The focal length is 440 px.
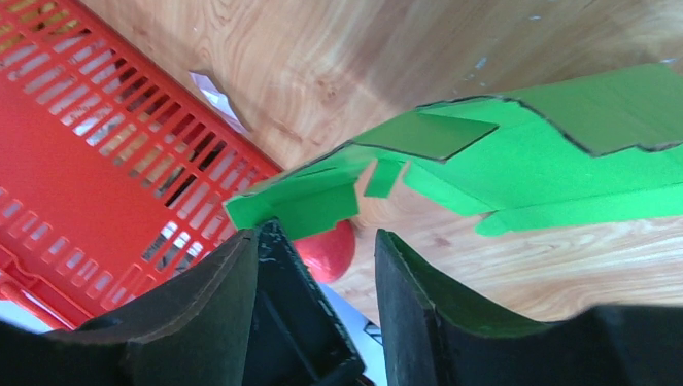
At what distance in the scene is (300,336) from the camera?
212 millimetres

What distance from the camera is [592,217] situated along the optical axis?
268 millimetres

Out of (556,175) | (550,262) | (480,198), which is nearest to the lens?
(556,175)

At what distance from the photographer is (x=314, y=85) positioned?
12.92 inches

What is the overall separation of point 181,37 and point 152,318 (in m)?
0.36

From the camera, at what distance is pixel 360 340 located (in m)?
0.77

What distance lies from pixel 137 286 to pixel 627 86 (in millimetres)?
364

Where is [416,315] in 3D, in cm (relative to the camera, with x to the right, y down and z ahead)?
(1.4, 2.4, 8.6)

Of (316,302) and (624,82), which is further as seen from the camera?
(316,302)

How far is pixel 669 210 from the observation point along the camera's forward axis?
0.770 feet

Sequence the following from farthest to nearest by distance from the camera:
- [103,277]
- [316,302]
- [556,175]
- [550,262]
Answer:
[103,277]
[550,262]
[556,175]
[316,302]

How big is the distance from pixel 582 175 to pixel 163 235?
0.34 meters

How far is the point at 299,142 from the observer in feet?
1.34

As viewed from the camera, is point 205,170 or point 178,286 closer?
point 178,286

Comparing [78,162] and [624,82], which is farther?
[78,162]

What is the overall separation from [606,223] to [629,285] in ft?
0.20

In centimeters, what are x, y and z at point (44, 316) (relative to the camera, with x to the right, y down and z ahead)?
(-22.9, 9.5, 32.5)

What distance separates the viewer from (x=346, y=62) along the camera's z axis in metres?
0.29

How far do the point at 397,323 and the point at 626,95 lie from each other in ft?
0.44

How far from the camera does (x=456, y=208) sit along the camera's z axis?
33.2cm

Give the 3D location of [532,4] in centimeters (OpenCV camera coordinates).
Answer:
(8.3, -8.3, 19.7)

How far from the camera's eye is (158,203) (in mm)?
400

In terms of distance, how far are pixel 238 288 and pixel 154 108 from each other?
379 millimetres
